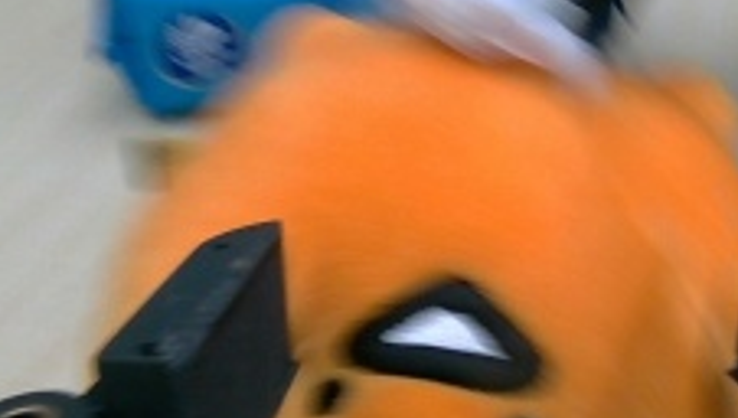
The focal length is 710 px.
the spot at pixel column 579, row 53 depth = 5.1 in
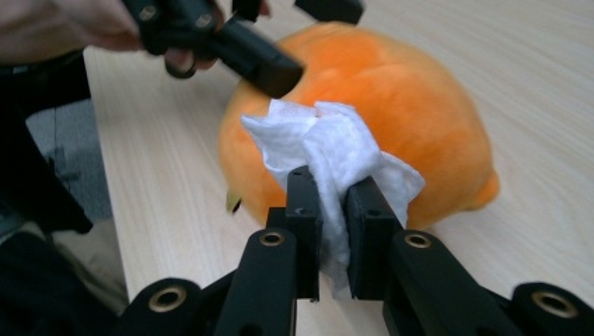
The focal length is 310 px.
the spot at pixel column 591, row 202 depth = 7.0 in
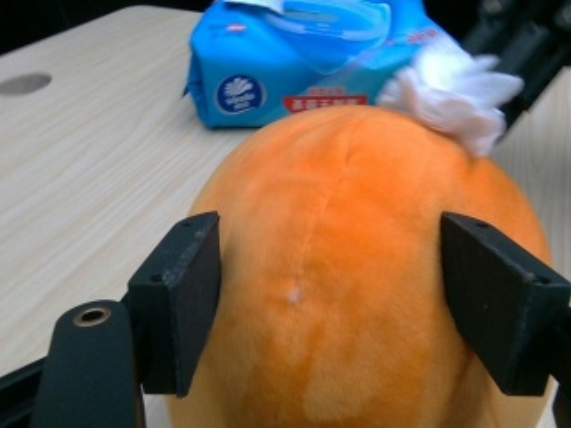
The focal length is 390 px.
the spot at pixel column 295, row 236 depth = 4.0 in
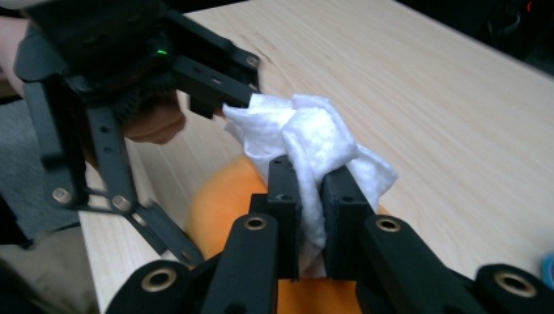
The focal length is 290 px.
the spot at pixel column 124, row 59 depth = 5.4 in
